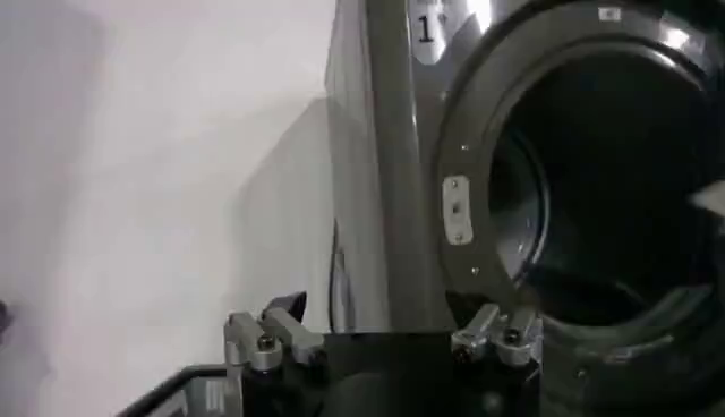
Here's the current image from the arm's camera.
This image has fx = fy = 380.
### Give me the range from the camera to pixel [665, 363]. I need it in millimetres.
~529 mm

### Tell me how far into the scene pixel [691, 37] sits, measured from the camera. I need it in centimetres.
~54.2 cm

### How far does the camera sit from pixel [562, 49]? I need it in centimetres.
~50.7 cm

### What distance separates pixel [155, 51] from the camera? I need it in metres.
~1.223 m

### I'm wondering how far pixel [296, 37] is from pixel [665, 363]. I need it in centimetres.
~128.8 cm

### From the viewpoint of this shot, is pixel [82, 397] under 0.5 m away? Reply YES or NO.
NO

